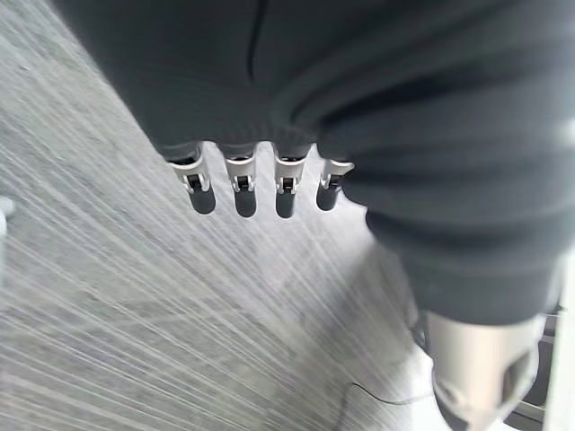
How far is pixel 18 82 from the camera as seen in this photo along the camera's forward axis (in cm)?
41.9

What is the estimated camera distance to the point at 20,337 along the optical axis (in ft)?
1.56

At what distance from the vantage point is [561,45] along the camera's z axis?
3.9cm

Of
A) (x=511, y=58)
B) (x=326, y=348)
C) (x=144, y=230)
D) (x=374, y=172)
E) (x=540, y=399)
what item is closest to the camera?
(x=511, y=58)

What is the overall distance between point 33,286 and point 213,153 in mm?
423

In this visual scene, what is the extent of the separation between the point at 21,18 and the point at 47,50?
0.05 m

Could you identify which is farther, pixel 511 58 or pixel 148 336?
pixel 148 336

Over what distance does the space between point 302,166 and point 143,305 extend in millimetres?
594

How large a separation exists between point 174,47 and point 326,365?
1.25m

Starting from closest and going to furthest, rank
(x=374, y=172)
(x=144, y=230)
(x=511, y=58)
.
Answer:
1. (x=511, y=58)
2. (x=374, y=172)
3. (x=144, y=230)

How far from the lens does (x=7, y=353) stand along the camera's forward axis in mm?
465

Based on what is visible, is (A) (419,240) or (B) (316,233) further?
(B) (316,233)

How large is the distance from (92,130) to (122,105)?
7.1 centimetres

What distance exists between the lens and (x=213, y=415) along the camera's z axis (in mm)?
786

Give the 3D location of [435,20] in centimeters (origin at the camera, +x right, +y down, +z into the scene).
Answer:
(2.0, -3.0, 4.0)

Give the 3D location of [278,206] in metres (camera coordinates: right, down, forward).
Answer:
(-0.010, -0.018, 0.199)

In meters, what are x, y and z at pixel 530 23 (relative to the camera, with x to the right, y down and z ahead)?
(0.033, -0.029, 0.038)

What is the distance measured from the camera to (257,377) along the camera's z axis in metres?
0.89

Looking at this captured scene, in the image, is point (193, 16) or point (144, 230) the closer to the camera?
point (193, 16)

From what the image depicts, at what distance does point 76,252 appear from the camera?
513 millimetres

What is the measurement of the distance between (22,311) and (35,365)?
10.7cm

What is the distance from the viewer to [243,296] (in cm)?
80.2

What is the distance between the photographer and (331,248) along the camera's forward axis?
106.8 cm
